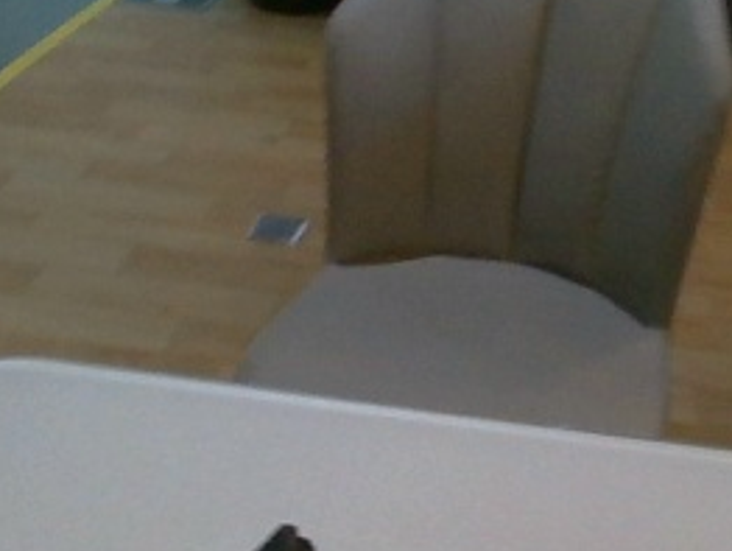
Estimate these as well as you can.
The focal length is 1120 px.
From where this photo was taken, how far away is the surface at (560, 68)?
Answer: Its depth is about 113.8 cm.
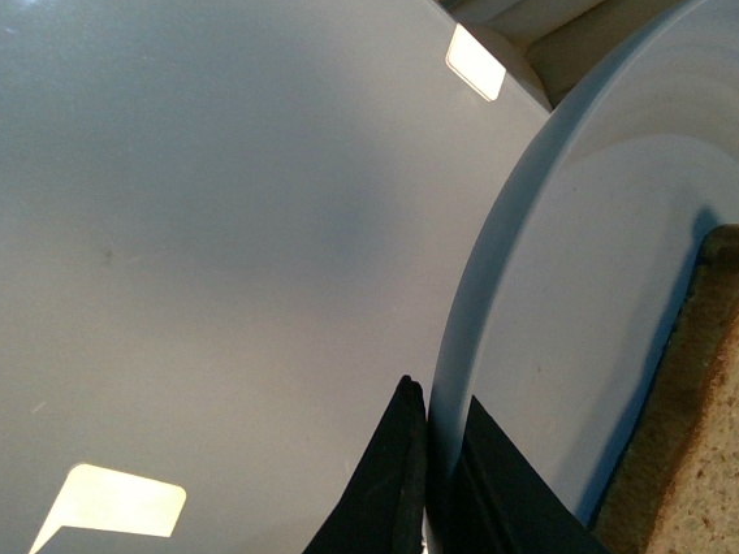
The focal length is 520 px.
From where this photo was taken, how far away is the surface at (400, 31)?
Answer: Its depth is about 46.6 cm.
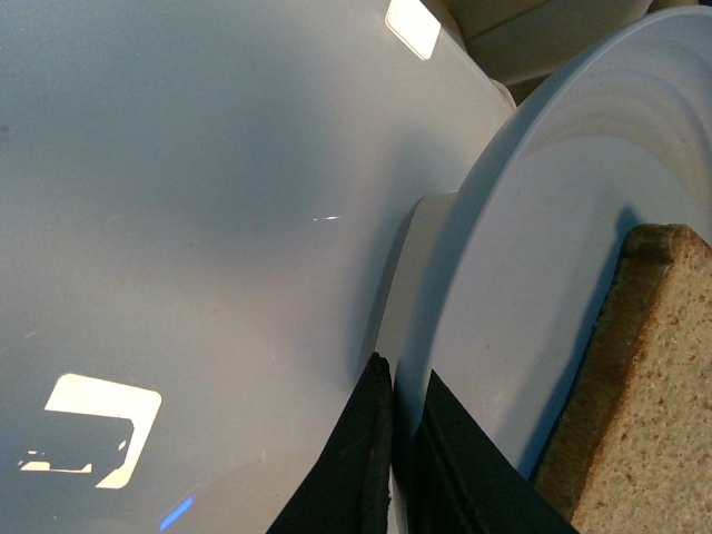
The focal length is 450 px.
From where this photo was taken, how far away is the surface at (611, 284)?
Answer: Its depth is about 14.8 cm.
